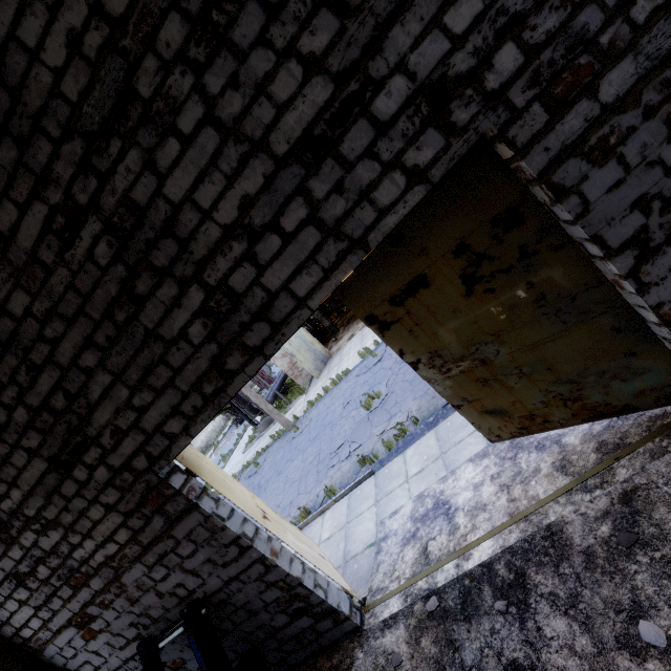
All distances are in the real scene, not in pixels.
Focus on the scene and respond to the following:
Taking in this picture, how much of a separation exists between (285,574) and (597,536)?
401cm

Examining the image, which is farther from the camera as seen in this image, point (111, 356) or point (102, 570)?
point (102, 570)

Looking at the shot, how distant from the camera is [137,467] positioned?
4523mm

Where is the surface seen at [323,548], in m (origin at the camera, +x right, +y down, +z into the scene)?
(-0.29, 5.20, 8.18)

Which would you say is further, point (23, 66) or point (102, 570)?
point (102, 570)

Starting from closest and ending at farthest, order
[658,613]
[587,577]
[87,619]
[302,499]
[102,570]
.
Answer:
[658,613], [587,577], [102,570], [87,619], [302,499]

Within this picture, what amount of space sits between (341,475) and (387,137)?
369 inches

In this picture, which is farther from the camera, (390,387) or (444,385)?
(390,387)

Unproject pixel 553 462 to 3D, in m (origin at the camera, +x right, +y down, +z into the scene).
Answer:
(3.11, 1.82, 4.80)

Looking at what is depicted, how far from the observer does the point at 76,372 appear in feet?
13.6

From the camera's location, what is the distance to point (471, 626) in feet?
13.2

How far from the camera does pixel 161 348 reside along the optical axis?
12.8ft

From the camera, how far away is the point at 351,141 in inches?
119

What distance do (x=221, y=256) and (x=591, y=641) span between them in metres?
5.09

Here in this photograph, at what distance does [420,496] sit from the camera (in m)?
6.81

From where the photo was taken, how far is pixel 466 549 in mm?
4742

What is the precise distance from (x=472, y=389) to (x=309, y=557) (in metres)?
3.85

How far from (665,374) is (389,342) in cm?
329

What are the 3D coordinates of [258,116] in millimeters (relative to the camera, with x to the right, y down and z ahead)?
(-699, -1983, 3043)

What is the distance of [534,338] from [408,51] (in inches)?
133

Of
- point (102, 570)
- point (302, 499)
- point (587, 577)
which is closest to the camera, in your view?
point (587, 577)

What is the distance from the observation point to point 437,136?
116 inches

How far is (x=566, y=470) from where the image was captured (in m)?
4.51
